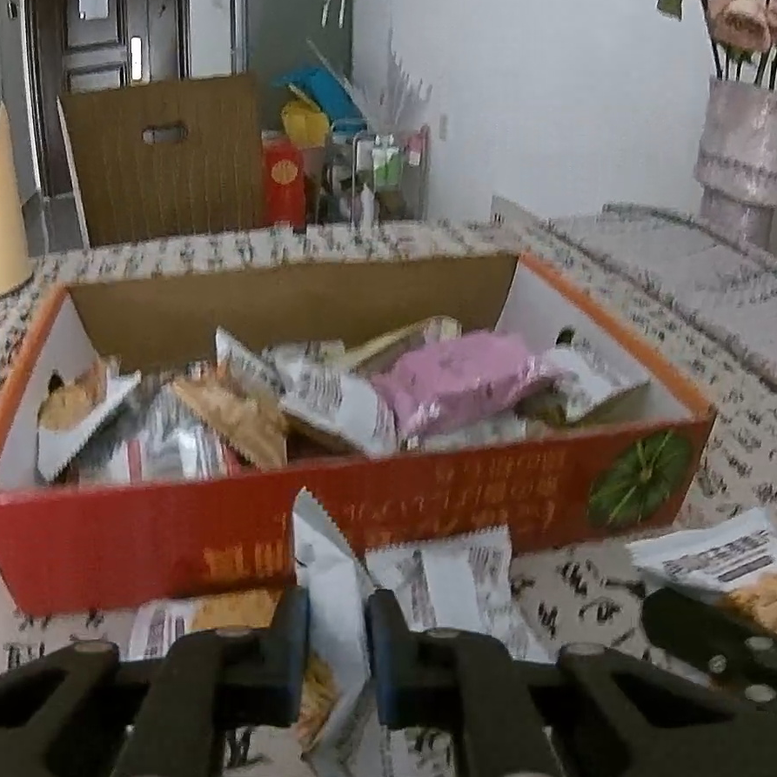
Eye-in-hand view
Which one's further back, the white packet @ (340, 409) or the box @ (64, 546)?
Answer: It would be the white packet.
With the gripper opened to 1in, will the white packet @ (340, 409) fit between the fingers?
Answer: No.
